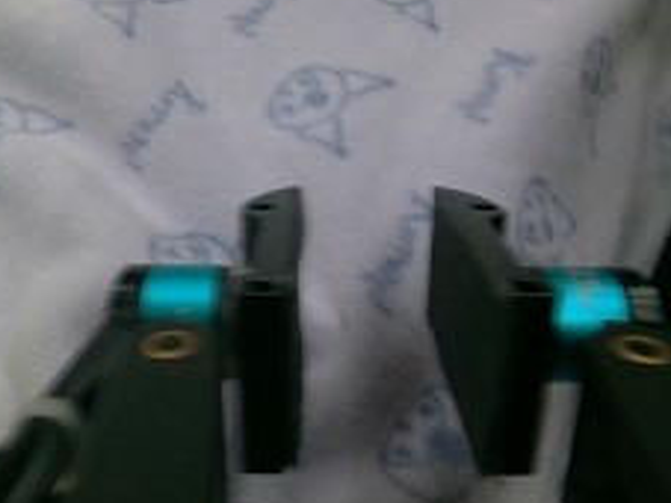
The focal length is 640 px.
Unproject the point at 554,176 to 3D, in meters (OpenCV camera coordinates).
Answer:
(0.047, -0.016, 0.141)

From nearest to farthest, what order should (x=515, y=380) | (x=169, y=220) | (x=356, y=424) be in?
(x=515, y=380) → (x=356, y=424) → (x=169, y=220)

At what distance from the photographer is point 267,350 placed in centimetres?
7.5

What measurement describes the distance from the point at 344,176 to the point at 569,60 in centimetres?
7.1

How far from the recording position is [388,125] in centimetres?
13.4

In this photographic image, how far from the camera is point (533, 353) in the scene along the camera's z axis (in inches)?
2.97

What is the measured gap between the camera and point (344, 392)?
3.88 inches

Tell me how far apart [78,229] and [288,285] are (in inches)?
2.42

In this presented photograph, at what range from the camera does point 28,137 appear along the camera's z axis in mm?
135

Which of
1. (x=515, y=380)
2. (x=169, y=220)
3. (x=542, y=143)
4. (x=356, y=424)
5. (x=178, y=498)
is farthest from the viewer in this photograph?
(x=542, y=143)

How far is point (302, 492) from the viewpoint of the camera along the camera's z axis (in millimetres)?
91

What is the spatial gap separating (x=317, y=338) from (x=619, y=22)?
0.417 feet

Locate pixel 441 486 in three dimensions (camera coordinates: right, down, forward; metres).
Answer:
(0.015, 0.034, 0.096)

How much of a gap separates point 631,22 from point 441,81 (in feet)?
0.218

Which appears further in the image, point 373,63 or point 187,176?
point 373,63

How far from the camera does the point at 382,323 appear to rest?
0.105 meters

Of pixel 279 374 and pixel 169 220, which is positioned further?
pixel 169 220

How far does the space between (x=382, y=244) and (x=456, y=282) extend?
27 millimetres

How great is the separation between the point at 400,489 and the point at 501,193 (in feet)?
0.202

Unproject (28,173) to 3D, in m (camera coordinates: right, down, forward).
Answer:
(-0.066, -0.017, 0.133)

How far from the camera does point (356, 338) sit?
4.02 inches

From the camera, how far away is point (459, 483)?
0.317 ft

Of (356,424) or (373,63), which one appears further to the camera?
(373,63)
